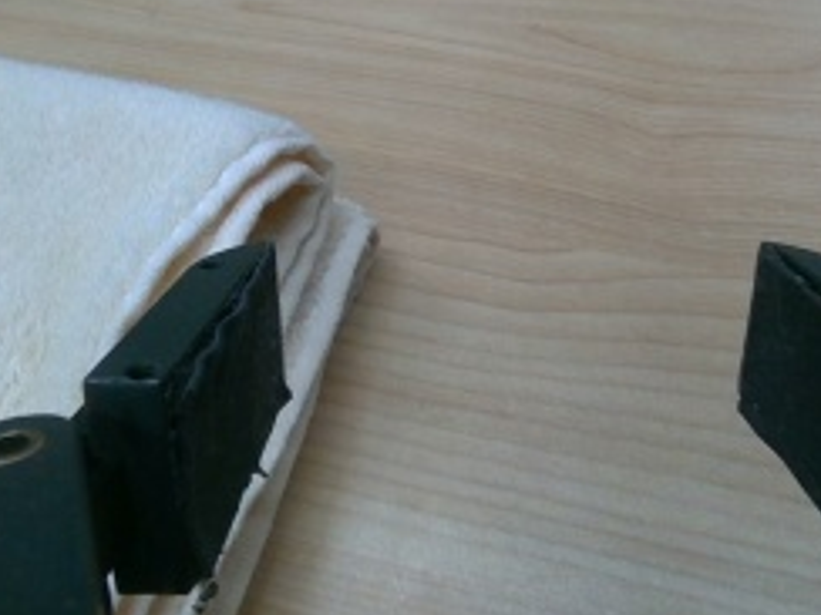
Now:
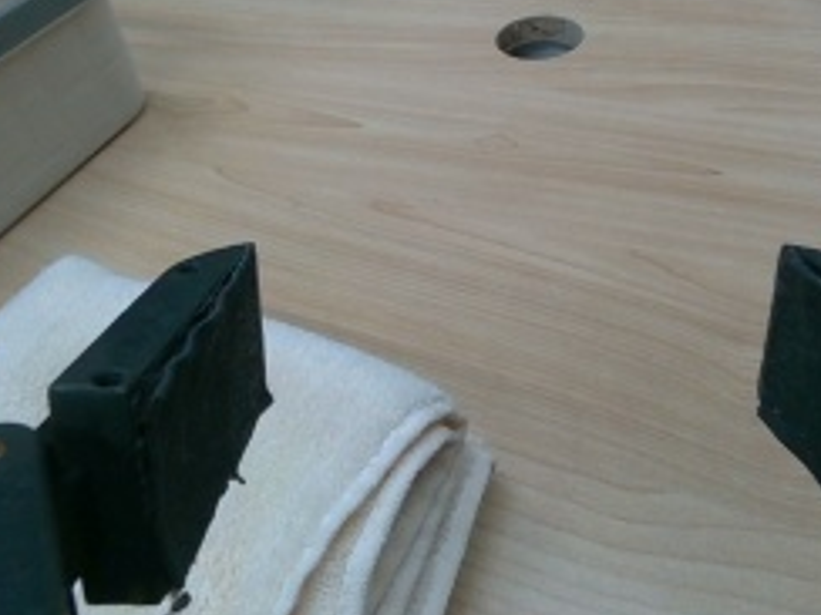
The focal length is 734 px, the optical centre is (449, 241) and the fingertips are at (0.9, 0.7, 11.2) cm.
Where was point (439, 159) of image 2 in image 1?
out of view
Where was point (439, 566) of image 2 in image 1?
[309, 330]
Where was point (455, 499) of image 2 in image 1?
[327, 259]
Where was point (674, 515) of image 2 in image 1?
[582, 271]
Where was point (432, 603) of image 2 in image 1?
[301, 368]
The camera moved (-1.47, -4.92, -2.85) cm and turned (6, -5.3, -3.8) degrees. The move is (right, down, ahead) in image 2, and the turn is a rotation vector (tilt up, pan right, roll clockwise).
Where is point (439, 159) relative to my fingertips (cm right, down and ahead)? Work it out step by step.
Same point in image 1: out of view, so can't triangulate
Estimated depth: about 34.4 cm
Right of the camera = (x - centre x) * depth / focal length = (439 - 449) * 34.4 / 734 = -0.5 cm
Down from the camera = (y - centre y) * depth / focal length = (159 - 241) * 34.4 / 734 = -3.8 cm
Offset = (right, down, depth) - fingertips = (-0.5, -3.8, 34.4) - (0.9, 0.7, 11.2) = (-1.4, -4.5, 23.2) cm
If I closed now, would that point be between the fingertips? no
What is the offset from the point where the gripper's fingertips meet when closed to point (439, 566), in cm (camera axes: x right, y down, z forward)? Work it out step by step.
Same point in image 1: (309, 330)
Lens distortion: small
Without the rotation = (309, 330) rotated by (-6, 5.3, 3.8) degrees = (368, 400)
Parallax in y = 400 - 566 = -166 px
Pixels from centre = 400 - 241 = 159 px
Depth = (focal length * move down - pixels from centre * move ahead) / parallax = (734 * (-4.92) - 159 * (-2.85)) / (-166) = (-3611.28 - (-453.15)) / (-166) = -3158.13 / (-166) = 19.0 cm
Right of the camera = (x - centre x) * depth / focal length = (439 - 449) * 19.0 / 734 = -0.3 cm
Down from the camera = (y - centre y) * depth / focal length = (566 - 241) * 19.0 / 734 = 8.4 cm
Offset = (right, down, depth) - fingertips = (-0.3, 8.4, 19.0) - (0.9, 0.7, 11.2) = (-1.2, 7.7, 7.8) cm
If I closed now, would that point be between the fingertips? no
